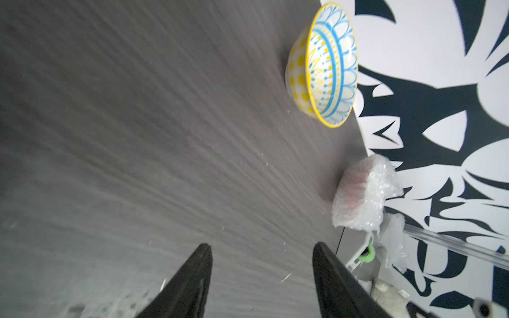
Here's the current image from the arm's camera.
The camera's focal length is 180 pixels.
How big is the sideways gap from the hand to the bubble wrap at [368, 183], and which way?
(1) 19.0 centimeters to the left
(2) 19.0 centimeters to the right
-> 2
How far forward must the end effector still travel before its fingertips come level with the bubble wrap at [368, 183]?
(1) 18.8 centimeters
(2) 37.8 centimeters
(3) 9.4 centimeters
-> 1
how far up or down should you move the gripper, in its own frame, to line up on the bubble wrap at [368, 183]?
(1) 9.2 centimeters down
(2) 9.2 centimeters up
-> 1
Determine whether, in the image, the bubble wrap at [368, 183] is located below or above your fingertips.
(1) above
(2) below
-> 1
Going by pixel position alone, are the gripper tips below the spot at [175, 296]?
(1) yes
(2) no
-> 2
